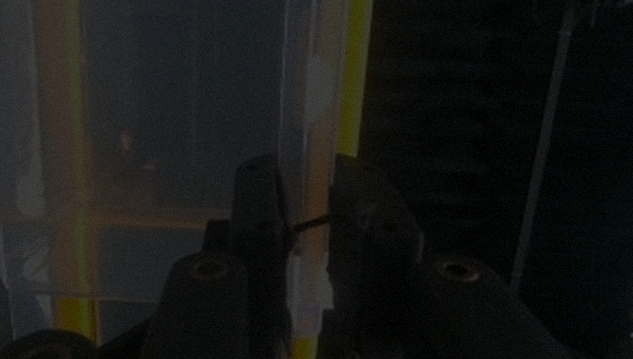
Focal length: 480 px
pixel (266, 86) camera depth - 6.5 inches.
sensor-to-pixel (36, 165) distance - 6.1 inches.
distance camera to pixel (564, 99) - 83.2 inches.
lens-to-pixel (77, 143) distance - 6.3 inches.
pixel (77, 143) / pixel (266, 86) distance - 2.7 inches.
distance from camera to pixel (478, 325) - 2.5 inches.
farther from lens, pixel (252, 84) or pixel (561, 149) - Pixel (561, 149).
